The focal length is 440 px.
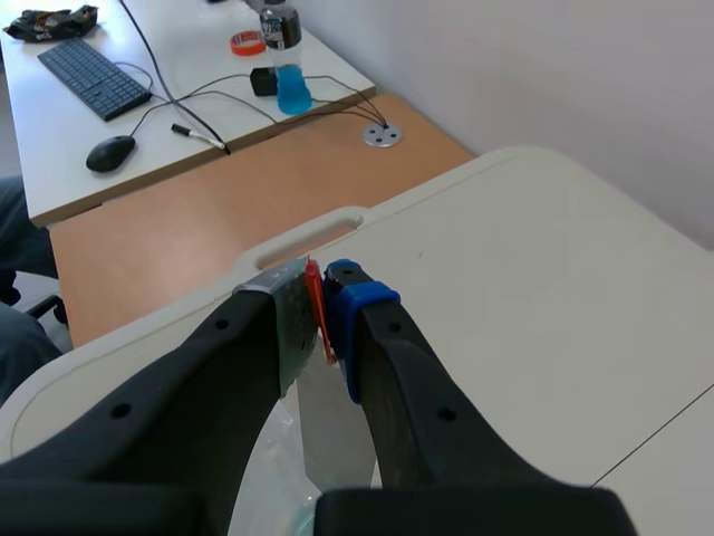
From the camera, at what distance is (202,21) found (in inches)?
45.82

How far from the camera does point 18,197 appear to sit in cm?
103.8

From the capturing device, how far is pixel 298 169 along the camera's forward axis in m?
0.791

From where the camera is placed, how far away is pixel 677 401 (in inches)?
11.32

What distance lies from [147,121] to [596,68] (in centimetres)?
80.9

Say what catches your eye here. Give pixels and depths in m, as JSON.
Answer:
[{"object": "orange handle", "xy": [315, 289], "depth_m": 0.119}]

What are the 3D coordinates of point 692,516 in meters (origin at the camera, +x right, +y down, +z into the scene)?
(0.189, 0.144, 0.248)

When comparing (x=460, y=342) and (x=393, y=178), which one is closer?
(x=460, y=342)

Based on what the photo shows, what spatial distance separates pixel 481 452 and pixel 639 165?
23.03 inches

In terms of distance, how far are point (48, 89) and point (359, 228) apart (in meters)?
1.004

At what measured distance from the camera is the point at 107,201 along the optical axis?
766 millimetres

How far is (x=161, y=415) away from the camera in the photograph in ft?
0.210

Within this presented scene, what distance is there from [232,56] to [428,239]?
88.5 cm

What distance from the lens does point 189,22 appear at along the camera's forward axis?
1.162 m

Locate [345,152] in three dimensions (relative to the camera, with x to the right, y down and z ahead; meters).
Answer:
(-0.034, -0.210, 0.814)

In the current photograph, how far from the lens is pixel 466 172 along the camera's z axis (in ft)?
1.417

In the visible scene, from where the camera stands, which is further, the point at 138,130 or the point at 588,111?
the point at 138,130

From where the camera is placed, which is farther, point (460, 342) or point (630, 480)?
point (460, 342)
